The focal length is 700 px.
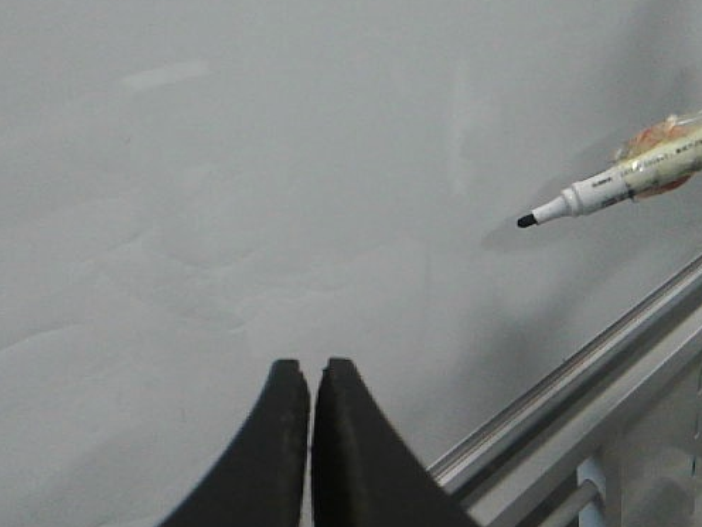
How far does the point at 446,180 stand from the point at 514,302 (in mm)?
84

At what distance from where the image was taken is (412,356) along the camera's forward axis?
30.5 cm

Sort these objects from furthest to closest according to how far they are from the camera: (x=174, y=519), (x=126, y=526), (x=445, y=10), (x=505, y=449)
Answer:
(x=505, y=449) > (x=445, y=10) > (x=126, y=526) > (x=174, y=519)

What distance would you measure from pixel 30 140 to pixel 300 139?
3.47 inches

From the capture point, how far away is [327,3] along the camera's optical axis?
22.7 centimetres

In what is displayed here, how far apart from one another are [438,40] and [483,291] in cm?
11.7

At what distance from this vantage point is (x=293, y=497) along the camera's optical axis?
7.7 centimetres

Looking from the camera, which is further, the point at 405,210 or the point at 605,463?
the point at 605,463

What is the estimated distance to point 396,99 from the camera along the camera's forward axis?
0.258m

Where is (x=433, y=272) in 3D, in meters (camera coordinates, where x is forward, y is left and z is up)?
(0.298, -0.035, -0.004)

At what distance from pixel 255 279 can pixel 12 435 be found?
8.7 cm

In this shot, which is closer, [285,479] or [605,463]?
[285,479]

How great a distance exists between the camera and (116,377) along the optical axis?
217 mm

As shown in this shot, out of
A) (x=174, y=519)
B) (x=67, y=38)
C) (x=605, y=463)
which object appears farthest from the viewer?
(x=605, y=463)

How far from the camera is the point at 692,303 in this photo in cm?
49.8

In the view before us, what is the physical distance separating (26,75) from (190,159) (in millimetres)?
53

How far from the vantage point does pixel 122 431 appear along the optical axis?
8.83 inches

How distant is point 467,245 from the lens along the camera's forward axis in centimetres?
30.7

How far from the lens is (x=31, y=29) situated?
0.570 feet

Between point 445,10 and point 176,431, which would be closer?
point 176,431

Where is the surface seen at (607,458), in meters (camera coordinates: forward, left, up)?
(0.447, -0.155, -0.117)

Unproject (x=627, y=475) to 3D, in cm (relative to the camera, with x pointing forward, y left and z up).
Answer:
(49.1, -18.3, -13.9)

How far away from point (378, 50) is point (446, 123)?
1.85 inches
